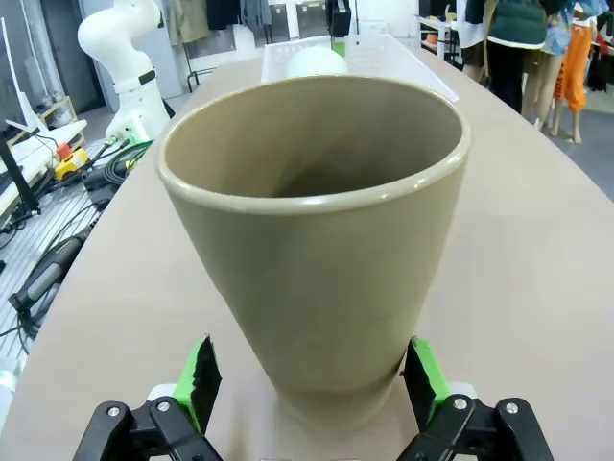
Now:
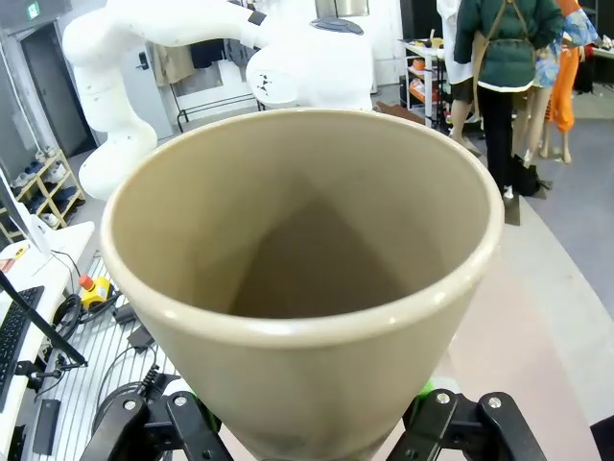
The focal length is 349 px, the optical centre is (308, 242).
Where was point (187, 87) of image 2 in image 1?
[200, 50]
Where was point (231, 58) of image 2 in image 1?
[246, 23]
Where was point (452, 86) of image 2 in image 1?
[463, 53]
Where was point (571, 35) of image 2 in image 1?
[582, 5]
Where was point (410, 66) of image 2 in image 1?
[423, 40]
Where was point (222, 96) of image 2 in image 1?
[233, 60]
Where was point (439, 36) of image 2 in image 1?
[454, 11]
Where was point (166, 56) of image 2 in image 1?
[182, 15]
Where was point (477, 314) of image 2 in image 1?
[486, 131]
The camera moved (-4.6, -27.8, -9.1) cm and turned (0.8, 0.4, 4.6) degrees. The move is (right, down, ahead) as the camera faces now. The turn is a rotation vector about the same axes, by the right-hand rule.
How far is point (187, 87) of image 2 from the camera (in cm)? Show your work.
Match in image 1: (200, 50)
Lens distortion: too large to triangulate
Estimated depth ≈ 351.3 cm
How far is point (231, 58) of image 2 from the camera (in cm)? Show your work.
Match in image 1: (246, 23)
Lens distortion: too large to triangulate
Estimated depth ≈ 317.8 cm
